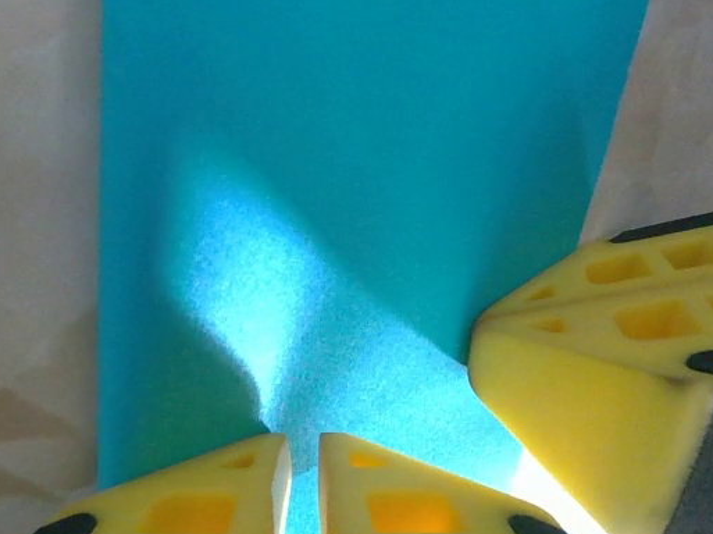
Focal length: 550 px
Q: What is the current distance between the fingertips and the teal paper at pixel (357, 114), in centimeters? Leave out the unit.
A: 5.8
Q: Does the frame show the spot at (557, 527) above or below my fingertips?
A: below
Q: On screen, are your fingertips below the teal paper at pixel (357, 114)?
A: yes
